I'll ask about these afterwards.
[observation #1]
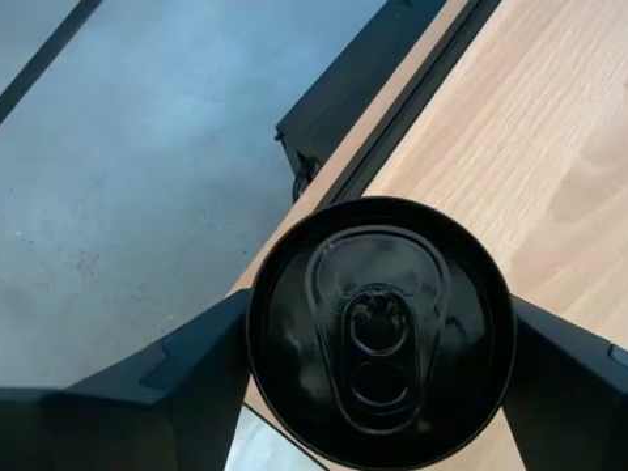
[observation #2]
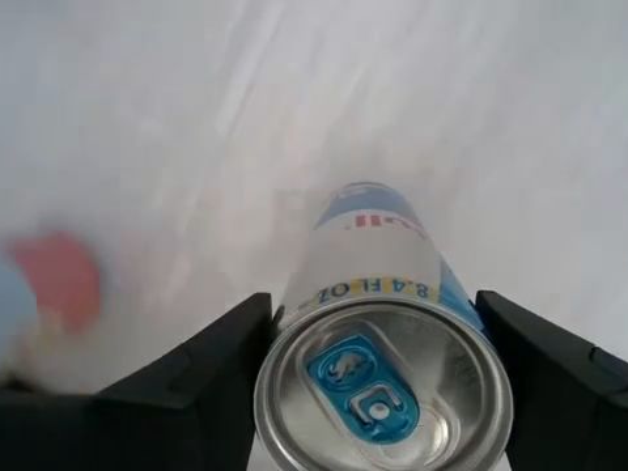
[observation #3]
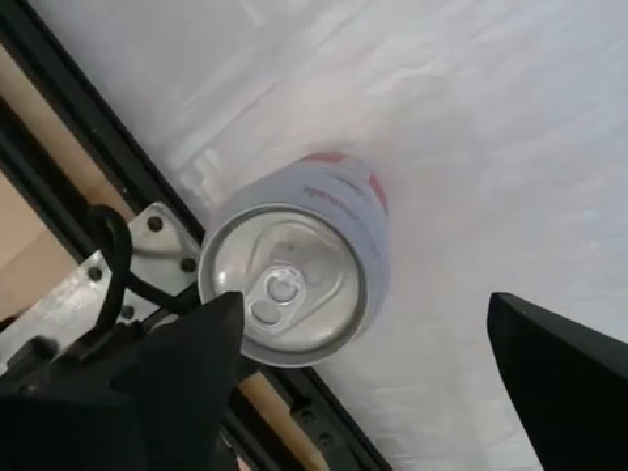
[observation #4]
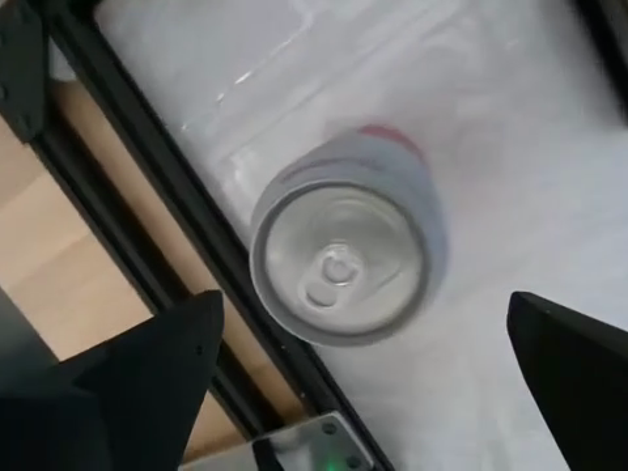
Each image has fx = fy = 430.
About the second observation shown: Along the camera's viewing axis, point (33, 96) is 0.23m out.
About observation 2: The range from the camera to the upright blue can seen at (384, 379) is 0.08m.
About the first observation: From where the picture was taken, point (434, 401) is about 0.08m away.
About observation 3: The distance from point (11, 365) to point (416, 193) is 0.29m.
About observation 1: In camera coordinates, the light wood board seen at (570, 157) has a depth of 0.25m.
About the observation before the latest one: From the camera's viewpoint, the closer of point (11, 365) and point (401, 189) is point (401, 189).
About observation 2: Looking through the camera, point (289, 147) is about 0.23m away.
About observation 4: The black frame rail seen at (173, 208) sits 0.25m from the camera.
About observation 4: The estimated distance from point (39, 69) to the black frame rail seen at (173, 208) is 0.10m.
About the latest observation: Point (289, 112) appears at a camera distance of 0.24m.
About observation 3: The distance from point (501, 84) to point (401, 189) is 0.07m.
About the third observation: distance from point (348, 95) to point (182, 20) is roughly 0.10m
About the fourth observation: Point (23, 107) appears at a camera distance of 0.24m.
